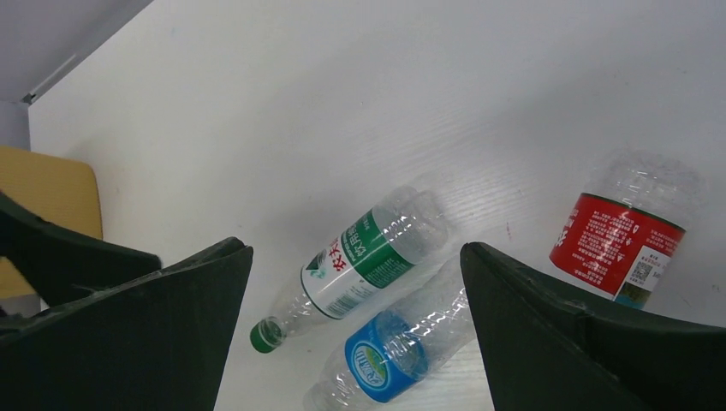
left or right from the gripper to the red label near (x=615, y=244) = Right.
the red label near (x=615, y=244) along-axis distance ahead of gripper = 4.4 cm.
